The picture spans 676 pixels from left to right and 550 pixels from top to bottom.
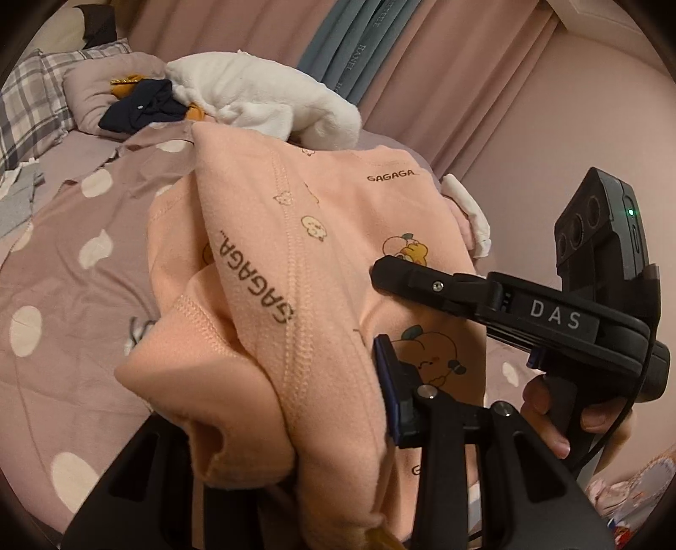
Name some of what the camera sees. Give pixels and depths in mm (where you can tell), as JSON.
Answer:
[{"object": "white fluffy garment", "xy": [262, 97], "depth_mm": 477}, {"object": "small peach garment", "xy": [296, 271]}]

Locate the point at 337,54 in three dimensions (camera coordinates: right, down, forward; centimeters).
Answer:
(-0.7, -110.1, 93.6)

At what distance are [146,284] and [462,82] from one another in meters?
1.717

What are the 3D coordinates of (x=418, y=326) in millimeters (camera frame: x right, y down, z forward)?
(41, 26, 126)

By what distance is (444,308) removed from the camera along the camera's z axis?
0.106 m

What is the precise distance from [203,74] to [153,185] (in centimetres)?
36.2

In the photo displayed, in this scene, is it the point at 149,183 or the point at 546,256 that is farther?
the point at 546,256

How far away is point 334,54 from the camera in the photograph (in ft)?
3.061

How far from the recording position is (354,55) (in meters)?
0.945

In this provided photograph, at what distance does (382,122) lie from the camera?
1253 millimetres

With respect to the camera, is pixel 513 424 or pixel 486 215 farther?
pixel 486 215

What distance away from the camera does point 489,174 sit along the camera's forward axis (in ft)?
4.620

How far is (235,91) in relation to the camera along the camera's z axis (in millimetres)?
460

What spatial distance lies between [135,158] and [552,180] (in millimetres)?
1711

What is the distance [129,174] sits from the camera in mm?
330

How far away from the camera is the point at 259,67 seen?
461 millimetres

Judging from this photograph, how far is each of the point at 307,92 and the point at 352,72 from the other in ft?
2.601

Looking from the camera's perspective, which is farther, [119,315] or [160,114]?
[160,114]
